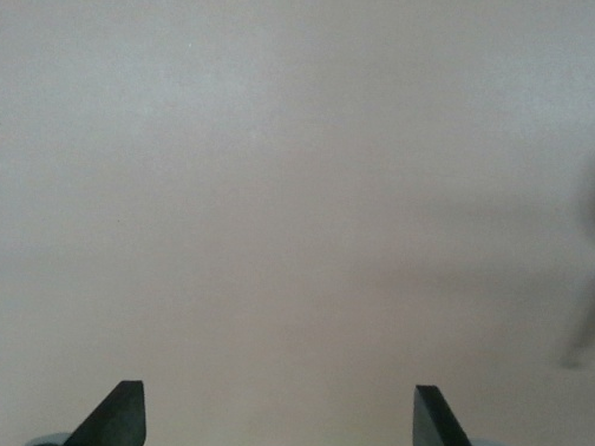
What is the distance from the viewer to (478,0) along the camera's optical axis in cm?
56.3

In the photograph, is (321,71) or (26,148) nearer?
(321,71)

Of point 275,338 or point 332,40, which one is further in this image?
point 275,338

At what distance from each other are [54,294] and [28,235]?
93 mm

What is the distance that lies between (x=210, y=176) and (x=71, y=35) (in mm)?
254

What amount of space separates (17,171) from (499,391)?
0.758 m

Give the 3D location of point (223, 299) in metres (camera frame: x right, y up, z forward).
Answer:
(-0.106, -0.110, 0.658)

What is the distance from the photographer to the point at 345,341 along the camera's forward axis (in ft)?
2.152

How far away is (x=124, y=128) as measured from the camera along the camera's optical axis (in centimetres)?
62.4

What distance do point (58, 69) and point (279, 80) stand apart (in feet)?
0.966

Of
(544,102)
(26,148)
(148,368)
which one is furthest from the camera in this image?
(148,368)

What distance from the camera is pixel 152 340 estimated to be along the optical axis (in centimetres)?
67.9

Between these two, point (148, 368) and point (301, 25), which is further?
point (148, 368)

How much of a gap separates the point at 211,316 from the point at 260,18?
0.410 meters

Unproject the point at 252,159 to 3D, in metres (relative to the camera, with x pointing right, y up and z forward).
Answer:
(-0.061, 0.084, 0.619)

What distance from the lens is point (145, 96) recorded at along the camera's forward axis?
614 millimetres

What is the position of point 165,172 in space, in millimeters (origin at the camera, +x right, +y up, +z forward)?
(-179, 68, 631)

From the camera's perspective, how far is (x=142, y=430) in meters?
0.151

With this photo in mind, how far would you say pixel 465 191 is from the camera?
1.985ft

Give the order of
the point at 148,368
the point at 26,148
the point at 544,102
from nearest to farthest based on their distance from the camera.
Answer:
1. the point at 544,102
2. the point at 26,148
3. the point at 148,368

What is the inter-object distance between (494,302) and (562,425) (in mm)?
224

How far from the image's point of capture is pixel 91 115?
624mm

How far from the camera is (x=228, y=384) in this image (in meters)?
0.682
